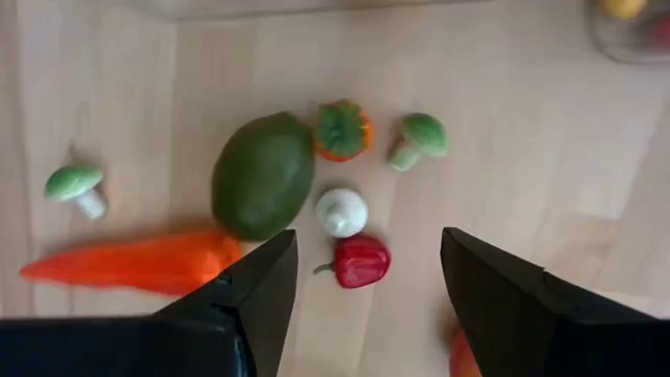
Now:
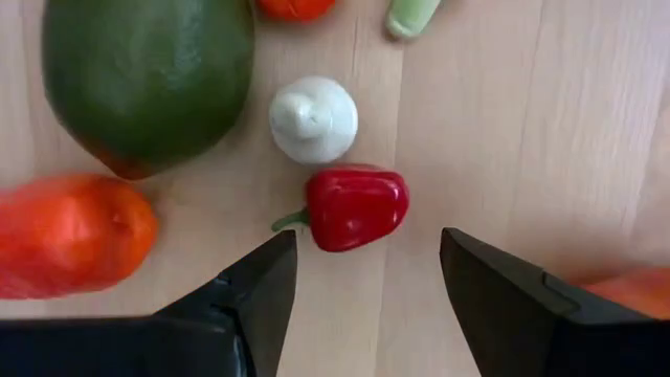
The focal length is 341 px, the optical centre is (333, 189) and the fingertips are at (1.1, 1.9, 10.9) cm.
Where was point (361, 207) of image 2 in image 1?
[364, 265]
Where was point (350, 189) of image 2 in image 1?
[358, 256]
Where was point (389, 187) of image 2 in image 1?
[380, 256]
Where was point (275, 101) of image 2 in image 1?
[322, 200]
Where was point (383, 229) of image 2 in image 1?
[375, 278]
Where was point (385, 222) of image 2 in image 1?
[376, 274]
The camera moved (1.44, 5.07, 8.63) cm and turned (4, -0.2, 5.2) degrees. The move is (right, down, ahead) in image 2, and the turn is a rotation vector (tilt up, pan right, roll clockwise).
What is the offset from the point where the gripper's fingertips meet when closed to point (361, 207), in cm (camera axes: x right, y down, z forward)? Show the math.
In image 1: (364, 265)
Lens distortion: small
With the camera's turn undone = (364, 265) rotated by (-4, 0.2, -5.2) degrees = (374, 287)
Shift in y = 287 - 207 = 80 px
Pixels from centre = 287 - 189 = 98 px
Depth = (focal length * move down - pixels from centre * move ahead) / shift = (341 * 5.07 - 98 * 8.63) / 80 = (1728.87 - 845.74) / 80 = 883.13 / 80 = 11.0 cm
Right of the camera = (x - centre x) * depth / focal length = (361 - 333) * 11.0 / 341 = 0.9 cm
Down from the camera = (y - centre y) * depth / focal length = (207 - 189) * 11.0 / 341 = 0.6 cm
Offset = (right, down, depth) - fingertips = (0.9, 0.6, 11.0) - (1.1, 1.9, 10.9) = (-0.2, -1.3, 0.1) cm
Between the fingers? maybe
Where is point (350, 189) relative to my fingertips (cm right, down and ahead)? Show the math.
In image 1: (358, 256)
Lens distortion: small
With the camera's turn undone = (358, 256) rotated by (-4, 0.2, -5.2) degrees = (367, 278)
Shift in y = 278 - 189 = 89 px
Pixels from centre = 278 - 189 = 89 px
Depth = (focal length * move down - pixels from centre * move ahead) / shift = (341 * 5.07 - 89 * 8.63) / 89 = (1728.87 - 768.07) / 89 = 960.8 / 89 = 10.8 cm
Right of the camera = (x - centre x) * depth / focal length = (350 - 333) * 10.8 / 341 = 0.5 cm
Down from the camera = (y - centre y) * depth / focal length = (189 - 189) * 10.8 / 341 = 0.0 cm
Offset = (right, down, depth) - fingertips = (0.5, 0.0, 10.8) - (1.1, 1.9, 10.9) = (-0.6, -1.9, -0.1) cm
Between the fingers? maybe
